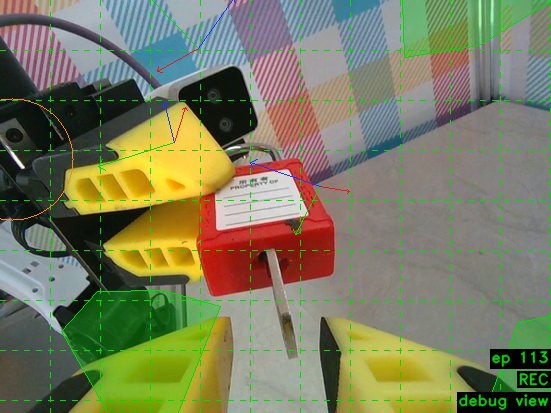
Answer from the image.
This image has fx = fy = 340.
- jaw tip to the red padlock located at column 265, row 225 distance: 30 mm
